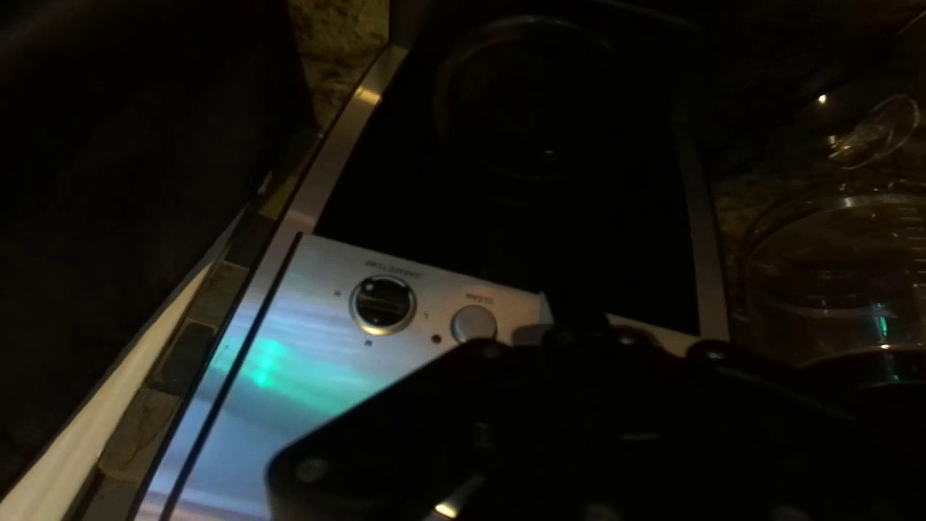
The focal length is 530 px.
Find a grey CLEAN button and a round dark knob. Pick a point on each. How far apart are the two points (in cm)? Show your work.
Grey CLEAN button: pixel (474, 324), depth ≈ 16.4 cm
Round dark knob: pixel (383, 305), depth ≈ 16.2 cm
Offset in the image plane ≈ 2.8 cm
Depth offset = 16.4 − 16.2 = 0.2 cm
Straight-line distance = √(offset in the image plane² + depth offset²) = √(2.8² + 0.2²) = 2.8 cm
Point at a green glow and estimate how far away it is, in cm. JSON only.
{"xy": [266, 365], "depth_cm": 15.4}
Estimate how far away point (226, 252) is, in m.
0.39
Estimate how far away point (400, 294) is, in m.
0.17
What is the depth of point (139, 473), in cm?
30.4
